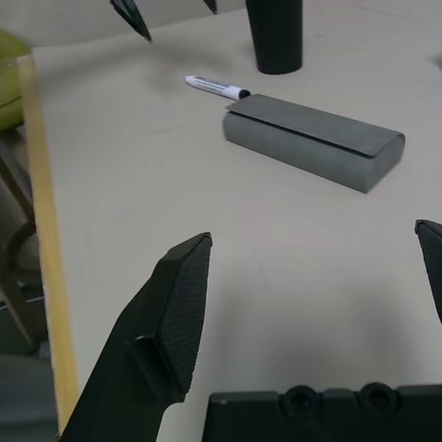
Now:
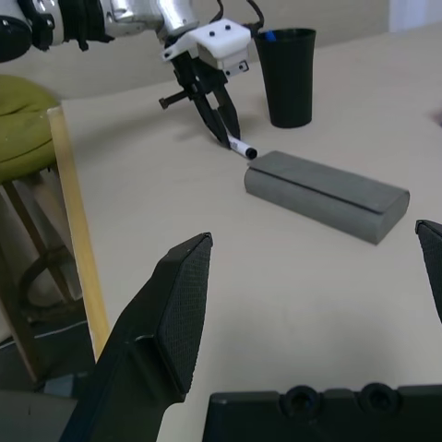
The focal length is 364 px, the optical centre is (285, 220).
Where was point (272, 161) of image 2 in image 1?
[254, 104]
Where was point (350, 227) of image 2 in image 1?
[338, 174]
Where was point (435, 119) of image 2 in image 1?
[436, 63]
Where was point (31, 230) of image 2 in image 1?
[16, 192]
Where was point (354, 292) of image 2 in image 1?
[340, 244]
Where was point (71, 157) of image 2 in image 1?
[39, 106]
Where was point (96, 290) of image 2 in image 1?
[56, 243]
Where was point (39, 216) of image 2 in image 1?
[23, 178]
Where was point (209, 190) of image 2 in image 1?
[187, 138]
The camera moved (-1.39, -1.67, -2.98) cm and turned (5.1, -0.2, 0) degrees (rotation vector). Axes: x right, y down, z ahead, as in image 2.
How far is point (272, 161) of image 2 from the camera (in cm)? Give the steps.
Match in image 1: (254, 104)
Lens distortion: small
With the camera's turn undone = (254, 104) rotated by (-5.1, 0.2, 0) degrees = (256, 139)
Parallax in y = 139 - 161 = -22 px
Pixels from centre = 139 - 220 = -81 px
Depth = (focal length * move down - pixels from centre * move ahead) / parallax = (364 * (-1.67) - (-81) * (-2.98)) / (-22) = (-607.88 - 241.38) / (-22) = -849.26 / (-22) = 38.6 cm
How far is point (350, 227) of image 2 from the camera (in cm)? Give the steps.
Match in image 1: (338, 174)
Lens distortion: small
With the camera's turn undone = (338, 174) rotated by (-5.1, 0.2, 0) degrees = (339, 207)
Parallax in y = 207 - 227 = -20 px
Pixels from centre = 207 - 220 = -13 px
Depth = (focal length * move down - pixels from centre * move ahead) / parallax = (364 * (-1.67) - (-13) * (-2.98)) / (-20) = (-607.88 - 38.74) / (-20) = -646.62 / (-20) = 32.3 cm
